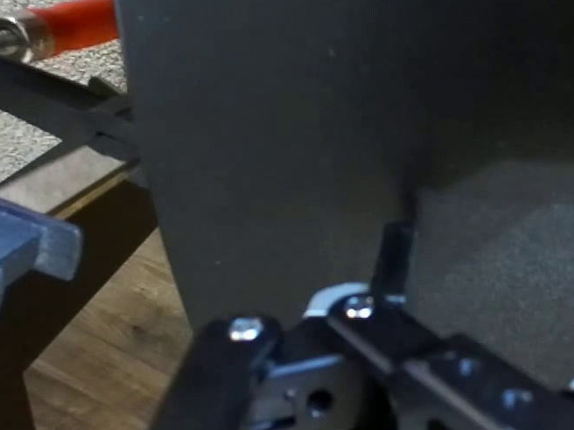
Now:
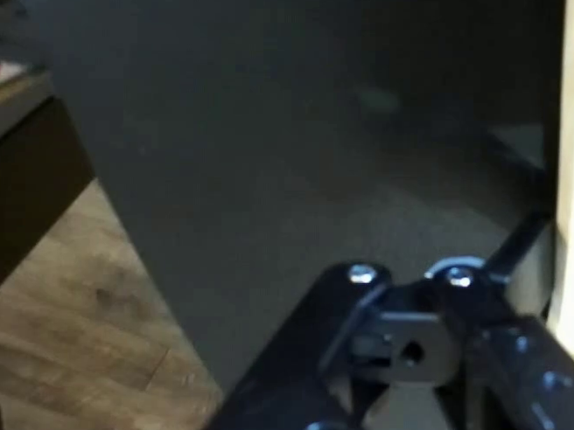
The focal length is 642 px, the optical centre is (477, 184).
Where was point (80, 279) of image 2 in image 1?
[118, 313]
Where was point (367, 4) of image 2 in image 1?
[431, 153]
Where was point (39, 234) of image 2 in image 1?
[101, 283]
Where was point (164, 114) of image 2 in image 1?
[241, 230]
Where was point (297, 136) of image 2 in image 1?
[357, 258]
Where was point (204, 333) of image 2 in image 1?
hidden
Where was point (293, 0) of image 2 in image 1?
[367, 145]
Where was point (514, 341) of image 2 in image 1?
on the gripper
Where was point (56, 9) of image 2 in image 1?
[162, 138]
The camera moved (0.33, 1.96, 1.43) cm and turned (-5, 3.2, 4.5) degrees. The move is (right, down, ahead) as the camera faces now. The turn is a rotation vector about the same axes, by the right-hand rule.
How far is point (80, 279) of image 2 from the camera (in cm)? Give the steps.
Same point in image 1: (118, 313)
Lens distortion: small
Without the rotation = (118, 313) rotated by (5, -3.2, -4.5) degrees = (85, 288)
Disparity in y = 288 − 279 = 9 px, too small to triangulate
Depth by eye ≈ 115.8 cm
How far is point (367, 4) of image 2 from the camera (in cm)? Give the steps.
Same point in image 1: (431, 153)
Lens distortion: small
Without the rotation = (431, 153) rotated by (5, -3.2, -4.5) degrees = (390, 101)
Disparity in y = 101 − 4 = 97 px
Pixels from centre = 101 − 184 = -83 px
Depth = (focal length × move down − pixels from centre × move ahead) ÷ disparity = (642 × 1.96 − (-83) × 1.43) ÷ 97 = (1258.32 − (-118.69)) ÷ 97 = 1377.01 ÷ 97 = 14.2 cm
